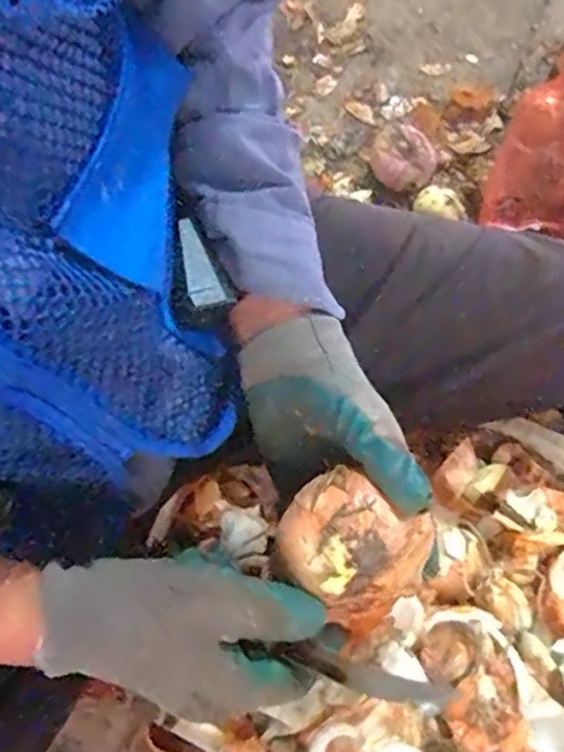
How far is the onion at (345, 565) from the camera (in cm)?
39.9
